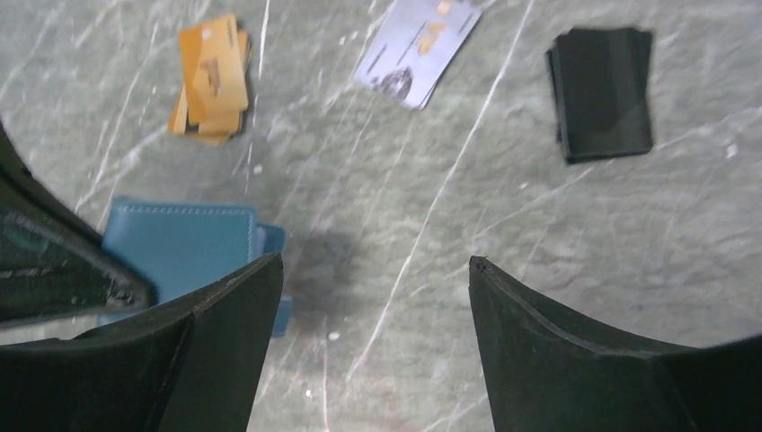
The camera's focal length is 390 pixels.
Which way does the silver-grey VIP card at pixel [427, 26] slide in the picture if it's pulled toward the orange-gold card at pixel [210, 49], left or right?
Left

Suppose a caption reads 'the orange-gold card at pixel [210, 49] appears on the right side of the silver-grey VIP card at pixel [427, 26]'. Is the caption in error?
Yes

